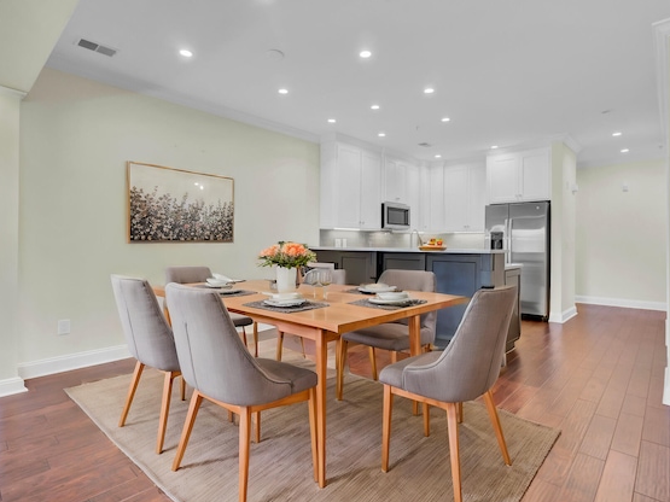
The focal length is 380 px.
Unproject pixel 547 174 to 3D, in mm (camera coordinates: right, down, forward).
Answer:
(3014, -1086, 5273)

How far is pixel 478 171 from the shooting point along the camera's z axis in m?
6.43

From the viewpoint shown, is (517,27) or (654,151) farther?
(654,151)

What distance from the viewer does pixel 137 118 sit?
3.64 metres

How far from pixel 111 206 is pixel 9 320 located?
1.15 meters

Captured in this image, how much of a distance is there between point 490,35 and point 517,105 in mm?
1577

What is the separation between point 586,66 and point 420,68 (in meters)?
1.36

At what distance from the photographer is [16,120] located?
288 cm

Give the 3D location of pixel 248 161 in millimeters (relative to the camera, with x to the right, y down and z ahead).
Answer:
(-1014, -1057, 4520)

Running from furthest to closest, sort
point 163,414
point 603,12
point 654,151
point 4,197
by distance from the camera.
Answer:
point 654,151 > point 4,197 > point 603,12 > point 163,414

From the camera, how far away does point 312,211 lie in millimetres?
5309

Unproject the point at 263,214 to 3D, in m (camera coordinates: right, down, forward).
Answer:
(-0.86, -0.45, 4.68)

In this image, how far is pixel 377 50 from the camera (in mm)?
2866

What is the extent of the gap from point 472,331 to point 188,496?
1.38m

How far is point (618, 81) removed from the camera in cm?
330

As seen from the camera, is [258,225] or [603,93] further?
[258,225]

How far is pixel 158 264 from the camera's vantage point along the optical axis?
3781 mm

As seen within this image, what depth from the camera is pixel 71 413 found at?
8.11 ft

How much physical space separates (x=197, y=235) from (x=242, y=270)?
26.6 inches

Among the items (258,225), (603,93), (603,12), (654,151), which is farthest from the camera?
(654,151)

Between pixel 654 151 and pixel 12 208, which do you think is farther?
pixel 654 151

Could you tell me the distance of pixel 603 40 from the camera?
2.64m

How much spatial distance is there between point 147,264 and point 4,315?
1101 mm
